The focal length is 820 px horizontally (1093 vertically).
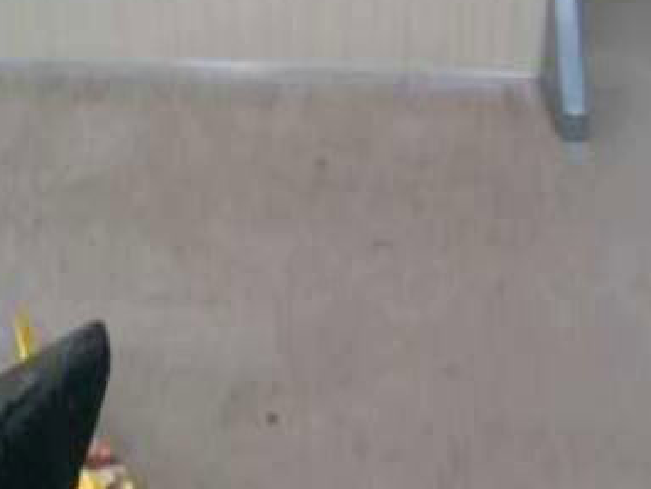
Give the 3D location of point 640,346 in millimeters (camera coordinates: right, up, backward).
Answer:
(289, -70, -736)

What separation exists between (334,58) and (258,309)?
44.5cm

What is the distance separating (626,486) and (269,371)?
0.305 meters

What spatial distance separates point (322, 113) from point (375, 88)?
0.330 ft

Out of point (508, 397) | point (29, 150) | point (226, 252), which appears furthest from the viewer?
point (29, 150)

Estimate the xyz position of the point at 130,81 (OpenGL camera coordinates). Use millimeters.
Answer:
(-257, 160, -1147)

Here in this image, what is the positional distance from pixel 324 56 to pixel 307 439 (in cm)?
58.1

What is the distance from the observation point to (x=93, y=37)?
115.9 cm

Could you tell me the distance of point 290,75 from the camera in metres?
1.166

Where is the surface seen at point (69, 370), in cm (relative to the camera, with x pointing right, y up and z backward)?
(-3.3, -1.3, -11.0)

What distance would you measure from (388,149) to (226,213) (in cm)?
22.0

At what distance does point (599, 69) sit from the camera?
1195 millimetres

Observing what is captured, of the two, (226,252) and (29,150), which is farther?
(29,150)

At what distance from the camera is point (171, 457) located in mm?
645

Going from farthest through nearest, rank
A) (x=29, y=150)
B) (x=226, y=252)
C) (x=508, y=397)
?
1. (x=29, y=150)
2. (x=226, y=252)
3. (x=508, y=397)

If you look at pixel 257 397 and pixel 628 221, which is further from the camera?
pixel 628 221

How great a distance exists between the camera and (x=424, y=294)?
79.5 cm

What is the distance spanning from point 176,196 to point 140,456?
0.325 meters

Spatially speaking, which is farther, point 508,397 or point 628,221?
point 628,221

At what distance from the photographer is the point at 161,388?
2.299ft

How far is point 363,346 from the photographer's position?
0.740 m

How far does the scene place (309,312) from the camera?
2.551 ft

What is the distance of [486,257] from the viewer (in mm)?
843
